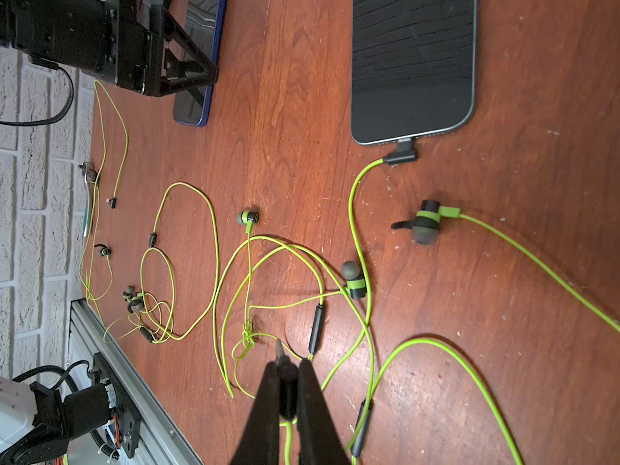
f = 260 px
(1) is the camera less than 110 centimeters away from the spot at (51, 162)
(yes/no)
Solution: Yes
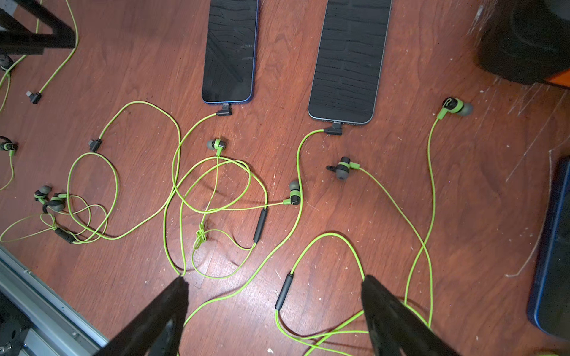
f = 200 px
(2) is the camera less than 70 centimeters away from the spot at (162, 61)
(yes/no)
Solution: Yes
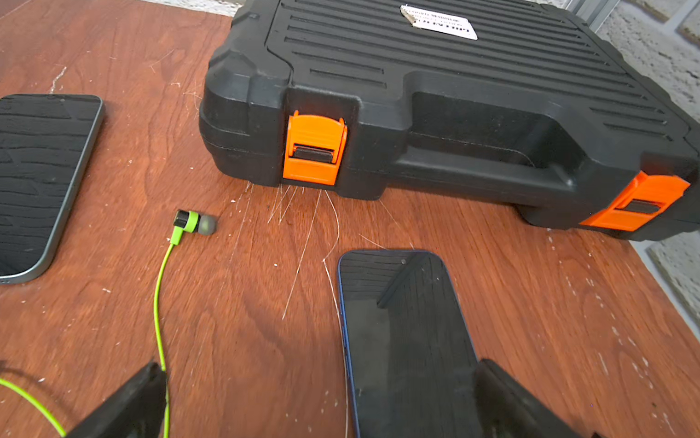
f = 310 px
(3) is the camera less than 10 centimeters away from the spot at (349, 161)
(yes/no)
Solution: No
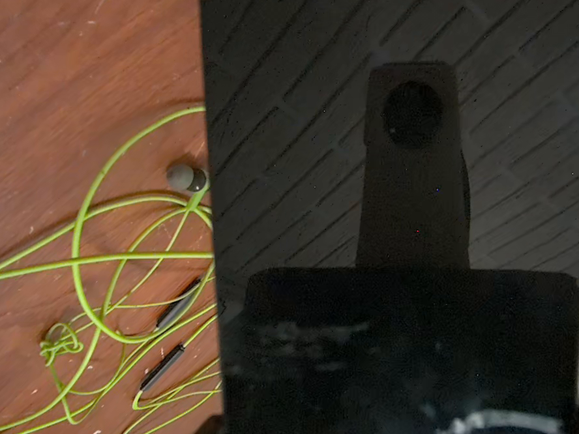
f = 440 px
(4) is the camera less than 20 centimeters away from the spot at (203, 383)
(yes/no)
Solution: No
